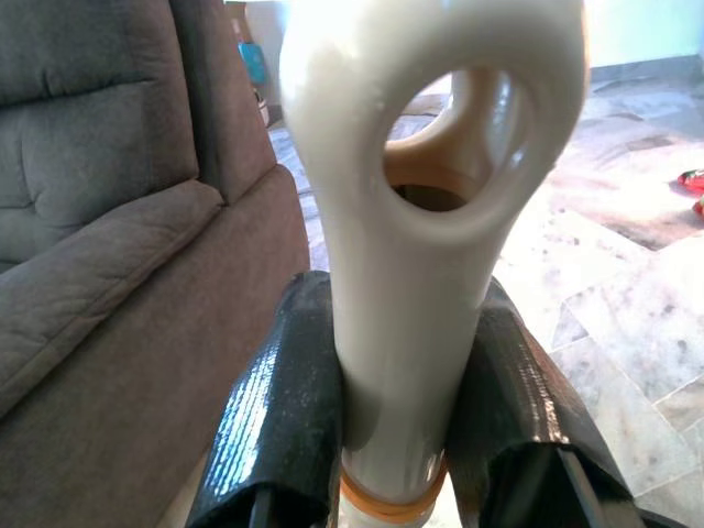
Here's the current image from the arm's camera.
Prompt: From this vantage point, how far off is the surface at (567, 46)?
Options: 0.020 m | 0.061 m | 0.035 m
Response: 0.061 m

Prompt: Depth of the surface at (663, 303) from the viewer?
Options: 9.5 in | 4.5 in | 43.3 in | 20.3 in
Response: 43.3 in

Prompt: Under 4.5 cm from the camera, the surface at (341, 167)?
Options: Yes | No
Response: No

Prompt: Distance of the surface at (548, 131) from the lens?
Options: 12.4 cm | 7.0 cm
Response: 7.0 cm

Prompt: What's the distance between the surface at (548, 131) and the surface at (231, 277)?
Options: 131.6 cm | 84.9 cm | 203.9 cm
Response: 84.9 cm

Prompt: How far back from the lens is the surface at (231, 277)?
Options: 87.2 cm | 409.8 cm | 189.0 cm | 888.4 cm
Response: 87.2 cm

